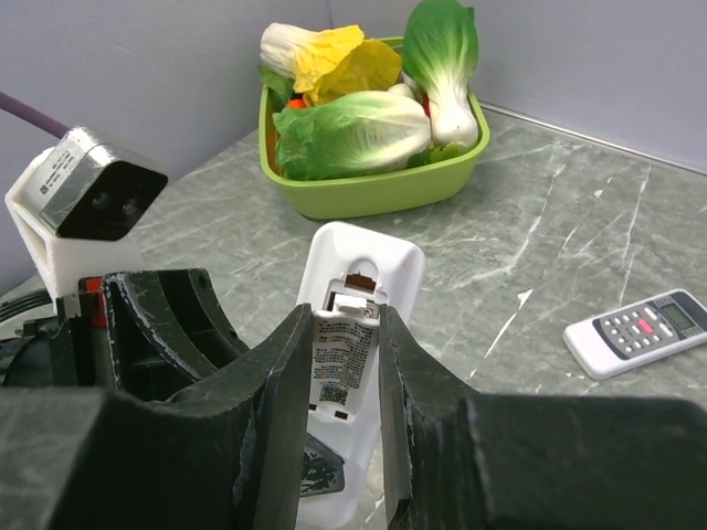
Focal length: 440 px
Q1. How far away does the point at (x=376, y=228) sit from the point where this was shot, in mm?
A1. 537 millimeters

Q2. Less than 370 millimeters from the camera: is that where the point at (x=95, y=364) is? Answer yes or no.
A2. Yes

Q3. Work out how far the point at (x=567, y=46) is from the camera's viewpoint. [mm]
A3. 574 millimeters

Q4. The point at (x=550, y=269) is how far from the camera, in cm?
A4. 46.9 centimeters

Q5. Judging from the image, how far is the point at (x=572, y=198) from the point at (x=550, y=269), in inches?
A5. 4.9 inches

